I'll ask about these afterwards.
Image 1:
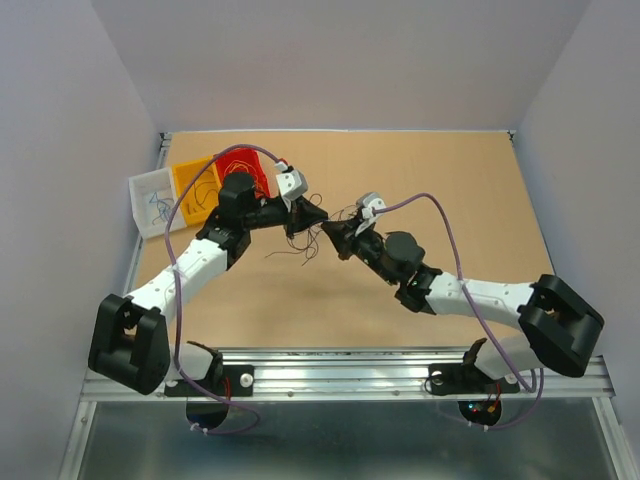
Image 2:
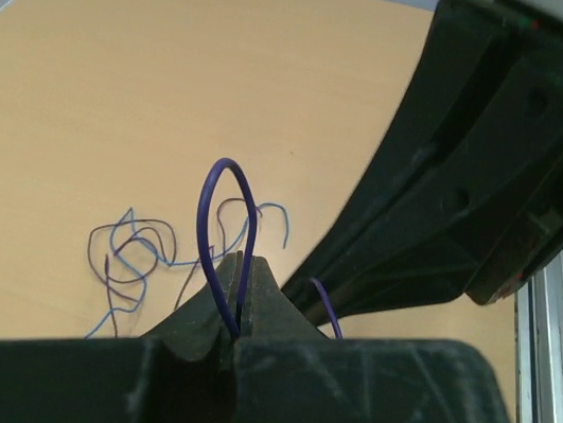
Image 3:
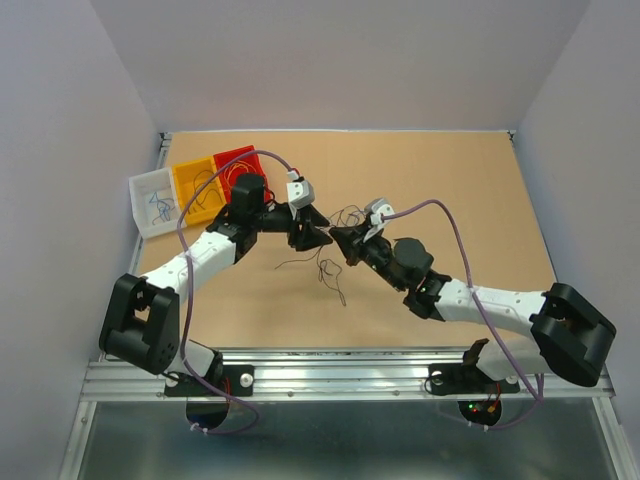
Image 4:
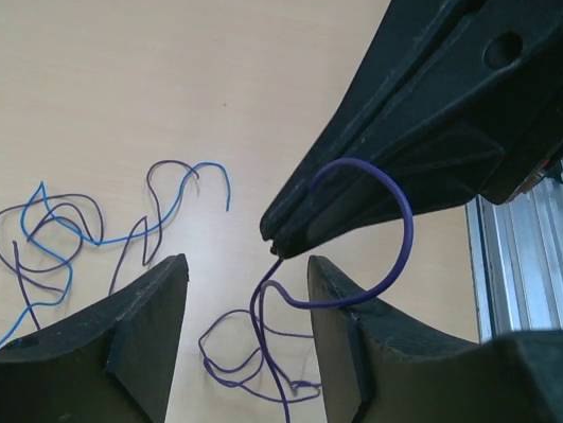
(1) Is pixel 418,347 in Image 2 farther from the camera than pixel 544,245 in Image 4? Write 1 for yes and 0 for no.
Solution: 0
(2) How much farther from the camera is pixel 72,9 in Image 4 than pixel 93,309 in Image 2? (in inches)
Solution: 3.6 in
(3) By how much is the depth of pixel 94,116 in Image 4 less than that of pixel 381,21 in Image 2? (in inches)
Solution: 9.5 in
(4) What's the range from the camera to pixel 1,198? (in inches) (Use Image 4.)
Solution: 13.1 in
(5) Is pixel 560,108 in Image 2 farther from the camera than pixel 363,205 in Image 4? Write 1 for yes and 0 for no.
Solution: 0
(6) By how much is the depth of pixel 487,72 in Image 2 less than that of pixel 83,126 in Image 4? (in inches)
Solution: 10.1 in
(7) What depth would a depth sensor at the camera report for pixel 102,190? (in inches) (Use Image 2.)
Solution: 16.7 in
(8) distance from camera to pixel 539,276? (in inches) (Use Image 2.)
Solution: 16.6 in
